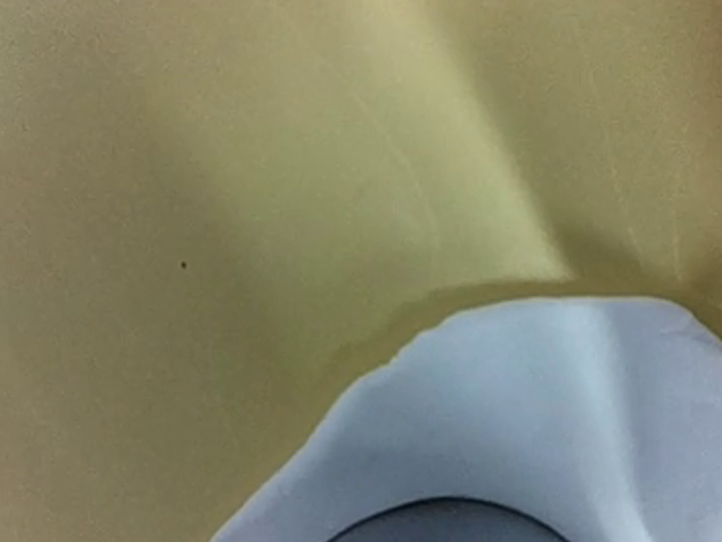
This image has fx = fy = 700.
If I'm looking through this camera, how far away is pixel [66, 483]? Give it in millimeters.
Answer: About 101 mm
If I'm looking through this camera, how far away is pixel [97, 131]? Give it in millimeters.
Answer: About 96 mm
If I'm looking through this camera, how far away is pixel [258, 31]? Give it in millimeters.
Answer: About 94 mm
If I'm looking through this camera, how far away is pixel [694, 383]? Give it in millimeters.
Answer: About 84 mm
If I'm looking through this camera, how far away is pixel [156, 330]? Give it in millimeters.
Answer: About 98 mm
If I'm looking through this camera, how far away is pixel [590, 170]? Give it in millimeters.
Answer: About 94 mm
